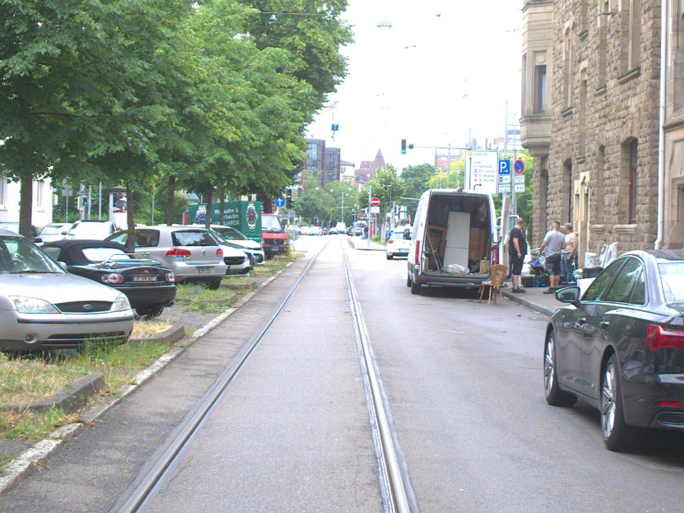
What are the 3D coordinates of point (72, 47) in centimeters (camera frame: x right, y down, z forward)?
(-337, -260, 1928)

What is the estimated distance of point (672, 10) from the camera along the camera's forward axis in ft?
106

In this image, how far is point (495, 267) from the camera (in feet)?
122

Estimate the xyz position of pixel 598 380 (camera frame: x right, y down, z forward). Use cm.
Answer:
(179, 86, 1081)

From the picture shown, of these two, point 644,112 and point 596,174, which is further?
point 596,174

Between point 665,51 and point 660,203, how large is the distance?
3.18 metres

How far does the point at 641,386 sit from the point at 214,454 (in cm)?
290

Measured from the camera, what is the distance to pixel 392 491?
9.07 m

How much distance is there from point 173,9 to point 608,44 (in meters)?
20.4

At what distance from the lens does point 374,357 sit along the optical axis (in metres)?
18.5

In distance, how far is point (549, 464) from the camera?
1026cm

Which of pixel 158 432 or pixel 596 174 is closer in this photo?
pixel 158 432

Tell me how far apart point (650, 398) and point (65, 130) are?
12.2m

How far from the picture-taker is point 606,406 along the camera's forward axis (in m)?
11.8

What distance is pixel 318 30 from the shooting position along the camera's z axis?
62285 millimetres

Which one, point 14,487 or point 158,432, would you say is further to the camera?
point 158,432

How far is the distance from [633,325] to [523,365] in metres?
7.34

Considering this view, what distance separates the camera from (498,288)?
34.6 meters

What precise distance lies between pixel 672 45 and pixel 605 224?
8.53 metres

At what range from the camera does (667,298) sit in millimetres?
10741

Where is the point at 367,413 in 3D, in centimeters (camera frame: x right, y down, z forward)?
(21, 130, 1293)

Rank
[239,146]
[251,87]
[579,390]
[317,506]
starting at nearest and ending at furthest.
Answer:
[317,506] → [579,390] → [251,87] → [239,146]

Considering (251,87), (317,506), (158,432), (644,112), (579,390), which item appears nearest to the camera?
(317,506)
